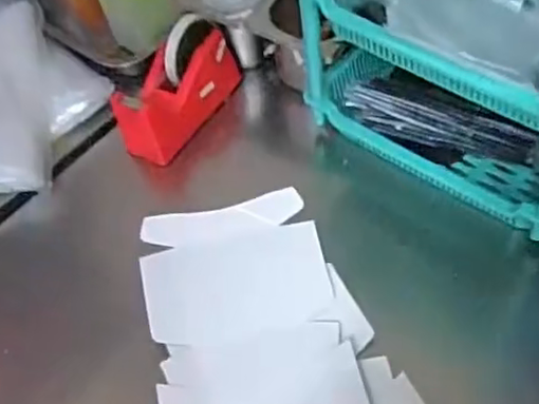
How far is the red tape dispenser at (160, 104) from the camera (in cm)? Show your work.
Endpoints: (227, 43), (125, 147)
Actual span: about 16.3 cm
Span in the image = sqrt((227 - 125)^2 + (147 - 43)^2) = 146 px
Focal length: about 680 px
Distance from the camera = focal length * actual span / span in the image = 680 * 16.3 / 146 = 75.9 cm
